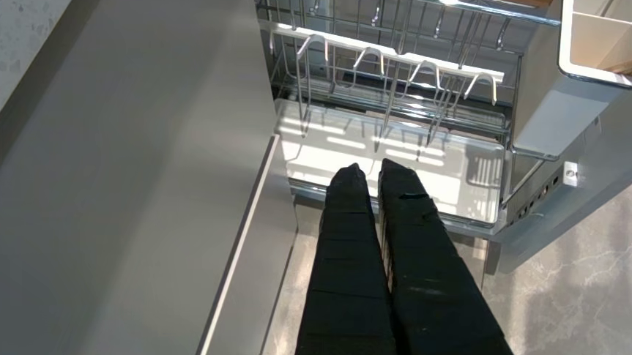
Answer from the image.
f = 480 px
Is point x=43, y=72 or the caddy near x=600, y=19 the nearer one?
Point x=43, y=72.
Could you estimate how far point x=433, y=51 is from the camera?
0.600 m.
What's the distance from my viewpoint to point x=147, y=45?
0.249 m.
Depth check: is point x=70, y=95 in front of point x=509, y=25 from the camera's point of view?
Yep.
